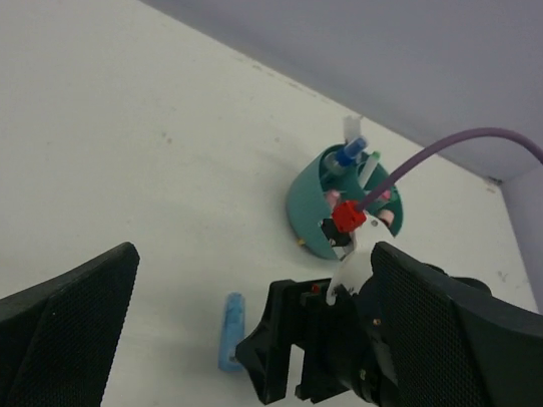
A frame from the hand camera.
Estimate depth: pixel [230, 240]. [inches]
Depth: 19.4in.
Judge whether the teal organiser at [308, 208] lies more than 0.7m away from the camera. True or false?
false
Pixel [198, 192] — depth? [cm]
The depth is 50.2cm.
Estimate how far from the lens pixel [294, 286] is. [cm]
The depth is 30.1cm.
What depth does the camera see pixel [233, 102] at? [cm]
Looks like 61.0cm.
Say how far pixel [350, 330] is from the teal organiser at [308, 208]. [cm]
My estimate is 23.6cm.
